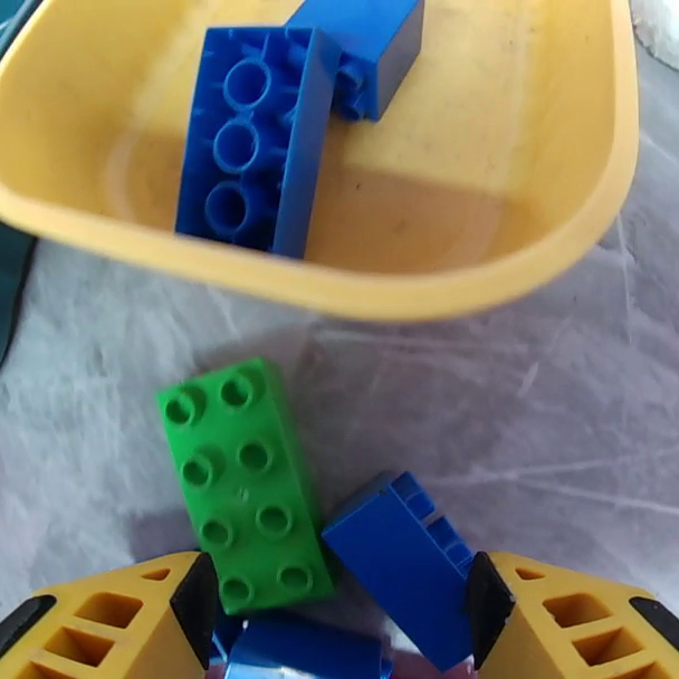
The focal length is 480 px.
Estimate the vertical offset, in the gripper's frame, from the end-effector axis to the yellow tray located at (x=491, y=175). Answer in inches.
Go 2.7 inches up.

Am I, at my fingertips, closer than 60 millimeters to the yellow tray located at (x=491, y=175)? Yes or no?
No.

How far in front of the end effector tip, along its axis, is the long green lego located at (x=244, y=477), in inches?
Around 1.1 inches forward.

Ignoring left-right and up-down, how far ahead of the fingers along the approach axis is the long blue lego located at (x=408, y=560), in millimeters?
About 6 millimeters, forward only.

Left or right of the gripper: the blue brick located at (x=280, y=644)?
My answer: left.

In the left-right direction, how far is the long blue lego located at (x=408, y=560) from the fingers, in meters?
0.014 meters to the right, more or less.

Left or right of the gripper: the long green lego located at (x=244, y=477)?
Left, as far as I can tell.

